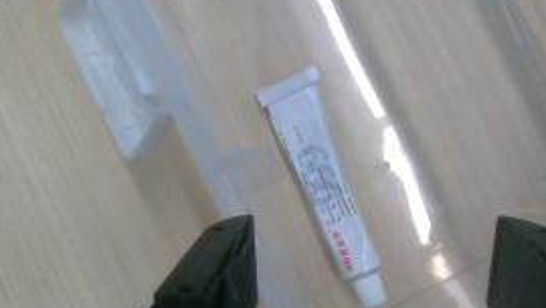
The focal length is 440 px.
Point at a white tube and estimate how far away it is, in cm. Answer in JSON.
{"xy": [290, 100], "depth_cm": 23.5}
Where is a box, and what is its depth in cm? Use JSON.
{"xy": [540, 98], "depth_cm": 25.1}
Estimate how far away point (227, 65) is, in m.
0.24
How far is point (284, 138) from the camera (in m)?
0.23
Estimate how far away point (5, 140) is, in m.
0.23
